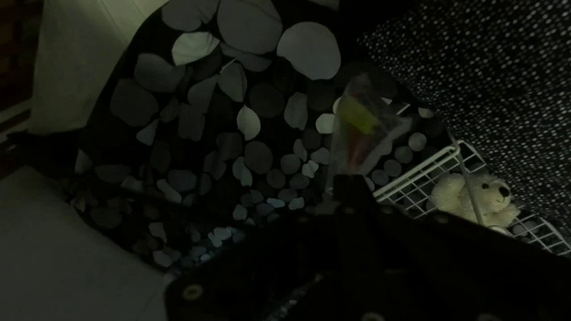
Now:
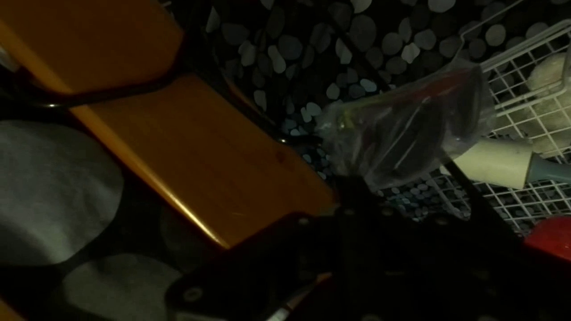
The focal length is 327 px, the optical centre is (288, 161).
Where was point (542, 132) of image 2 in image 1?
hidden
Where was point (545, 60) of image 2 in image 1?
[441, 181]
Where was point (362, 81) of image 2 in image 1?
[268, 199]
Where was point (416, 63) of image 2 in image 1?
[318, 177]
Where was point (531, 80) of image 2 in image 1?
[434, 199]
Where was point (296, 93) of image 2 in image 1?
[200, 221]
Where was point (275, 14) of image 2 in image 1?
[158, 148]
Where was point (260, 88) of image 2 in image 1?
[155, 220]
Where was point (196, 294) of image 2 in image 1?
on the gripper
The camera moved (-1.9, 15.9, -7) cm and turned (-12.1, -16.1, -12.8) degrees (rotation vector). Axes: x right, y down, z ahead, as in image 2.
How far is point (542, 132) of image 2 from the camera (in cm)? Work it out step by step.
In image 1: hidden, so can't triangulate
Estimated depth ≈ 54.6 cm
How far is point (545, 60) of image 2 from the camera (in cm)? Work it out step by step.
In image 1: (441, 181)
Lens distortion: small
With the camera's turn undone = (441, 181) rotated by (12.1, 16.1, 12.8) degrees = (571, 161)
Shift in y = 161 − 60 = 101 px
Pixels from centre = 161 − 161 = 0 px
Depth = (focal length × move down − pixels from centre × move ahead) ÷ shift = (327 × 15.9 − 0 × (-7)) ÷ 101 = (5199.3 − 0) ÷ 101 = 5199.3 ÷ 101 = 51.5 cm
